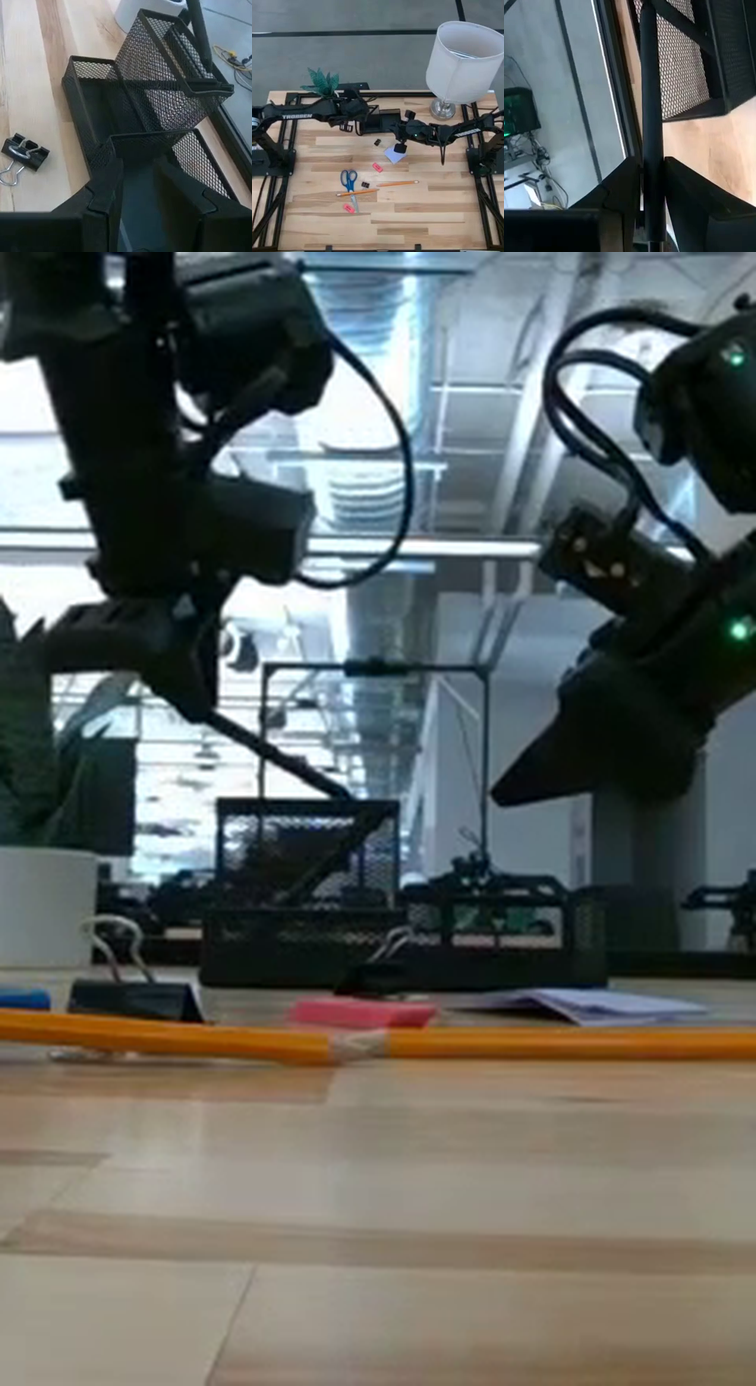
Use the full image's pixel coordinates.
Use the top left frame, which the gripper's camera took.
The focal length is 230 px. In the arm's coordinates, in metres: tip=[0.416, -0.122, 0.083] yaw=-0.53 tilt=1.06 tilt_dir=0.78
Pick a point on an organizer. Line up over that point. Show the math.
Organizer: at (145, 91)
Going straight down, the gripper lands at: (76, 217)
Error right in the image ≈ 0.037 m
Error up in the image ≈ 0.104 m
Image right, in the arm's axes = (cos(yaw), sin(yaw)) = (cos(-0.53), sin(-0.53)) = (0.863, -0.506)
Image up, in the arm's axes = (-sin(yaw), cos(yaw)) = (0.506, 0.863)
Move = error right × image right + error up × image up = 0.037 × (0.863, -0.506) + 0.104 × (0.506, 0.863) = (0.085, 0.071) m
Target = tip + move = (0.416, -0.122) + (0.085, 0.071) = (0.501, -0.051) m
Length of the move = √(0.085² + 0.071²) = 0.111 m
Lined up before the move (within 0.02 m)? 0.111 ≥ 0.02, so no
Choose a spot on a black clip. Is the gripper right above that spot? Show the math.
Black clip: at (22, 157)
Going straight down, the gripper lands at: (76, 217)
Error right in the image ≈ -0.052 m
Error up in the image ≈ 0.035 m
Image right, in the arm's axes = (cos(yaw), sin(yaw)) = (cos(-0.53), sin(-0.53)) = (0.863, -0.506)
Image up, in the arm's axes = (-sin(yaw), cos(yaw)) = (0.506, 0.863)
Move = error right × image right + error up × image up = -0.052 × (0.863, -0.506) + 0.035 × (0.506, 0.863) = (-0.027, 0.057) m
Target = tip + move = (0.416, -0.122) + (-0.027, 0.057) = (0.389, -0.065) m
Length of the move = √((-0.027)² + 0.057²) = 0.063 m
Lined up (within 0.02 m)? 0.063 ≥ 0.02, so no
